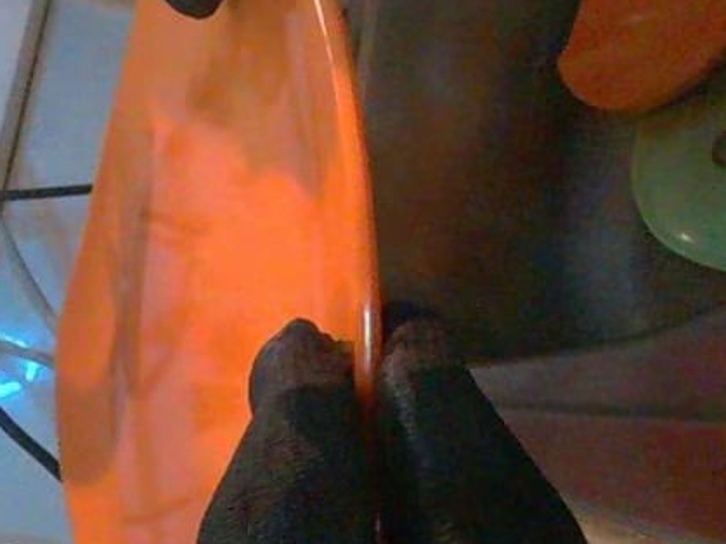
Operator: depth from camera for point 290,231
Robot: 13.8 centimetres
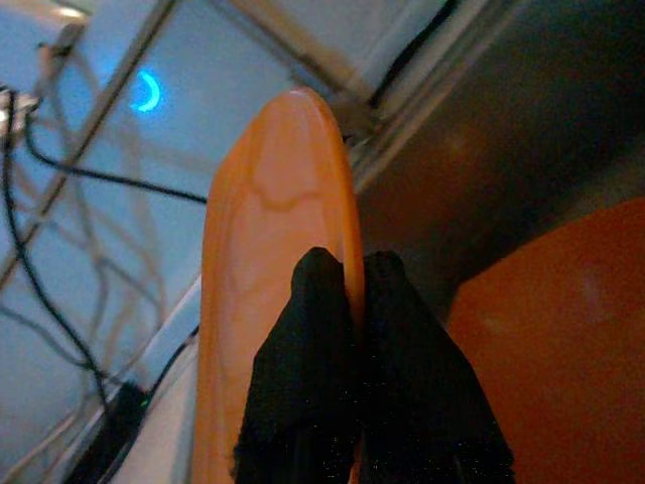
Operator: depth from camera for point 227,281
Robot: 21.6 centimetres
